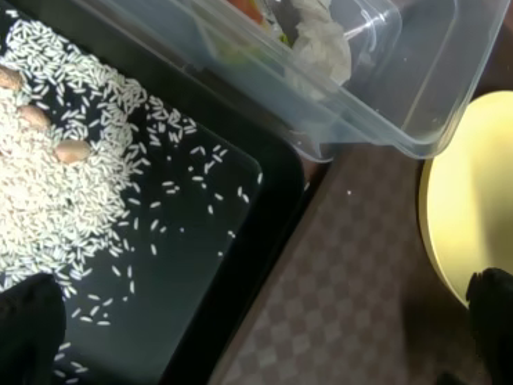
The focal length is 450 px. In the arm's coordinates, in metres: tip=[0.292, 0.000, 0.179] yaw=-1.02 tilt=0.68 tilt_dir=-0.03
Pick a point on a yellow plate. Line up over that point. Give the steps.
Yellow plate: pixel (504, 184)
Where the gripper would land: (132, 220)
Gap right in the picture ~ 0.302 m
Gap up in the picture ~ 0.022 m
Picture right, in the arm's axes = (cos(yaw), sin(yaw)) = (cos(-1.02), sin(-1.02)) = (0.523, -0.852)
Picture up, in the arm's axes = (-sin(yaw), cos(yaw)) = (0.852, 0.523)
Move = gap right * picture right + gap up * picture up = 0.302 * (0.523, -0.852) + 0.022 * (0.852, 0.523) = (0.177, -0.246) m
New position = tip + move = (0.292, 0.000) + (0.177, -0.246) = (0.469, -0.246) m
Distance to move = sqrt(0.177**2 + (-0.246)**2) = 0.303 m
Lined up before moving (within 0.02 m)? 0.303 >= 0.02, so no
